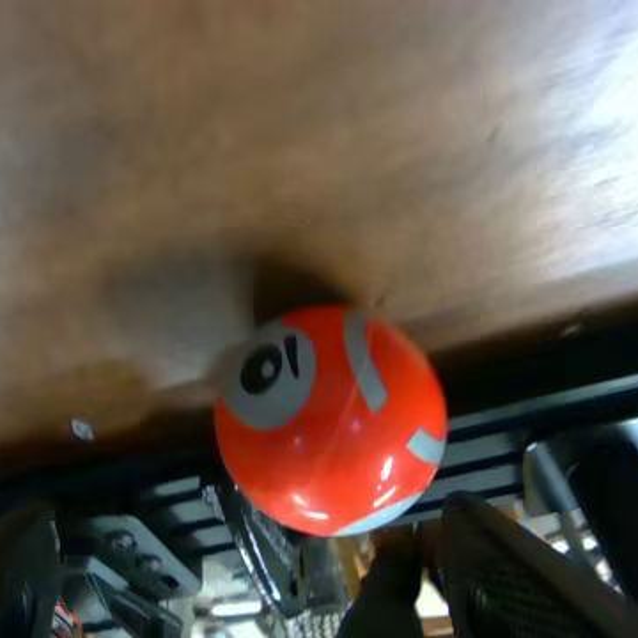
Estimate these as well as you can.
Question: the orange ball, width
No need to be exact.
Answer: 53mm

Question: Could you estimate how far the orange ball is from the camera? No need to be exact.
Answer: 124mm

